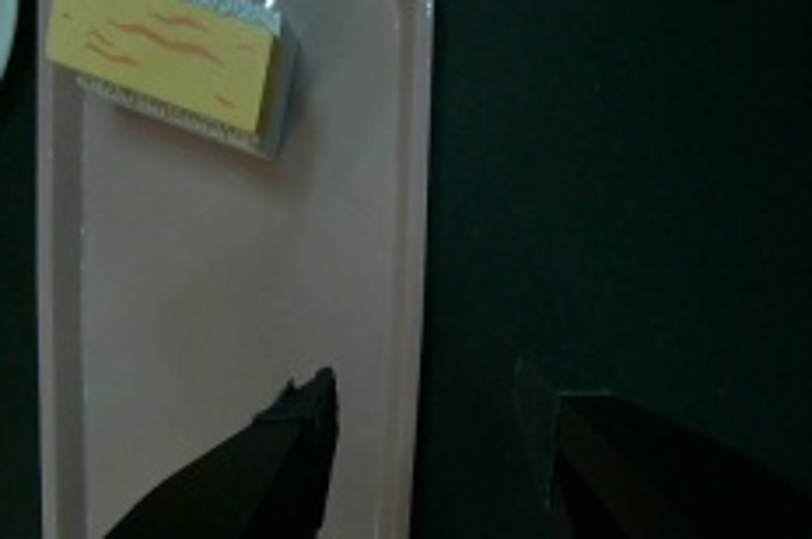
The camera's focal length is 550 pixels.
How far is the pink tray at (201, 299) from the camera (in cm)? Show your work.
Actual size ≈ 16.1 cm
Opposite edges: (40, 272), (421, 286)
Size in pixels = √((421 − 40)² + (286 − 272)²) = 381 px
Depth = focal length × actual size ÷ size in pixels = 550 × 16.1 ÷ 381 = 23.2 cm
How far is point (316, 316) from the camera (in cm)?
23.3
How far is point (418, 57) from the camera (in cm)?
22.3
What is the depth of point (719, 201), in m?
0.224
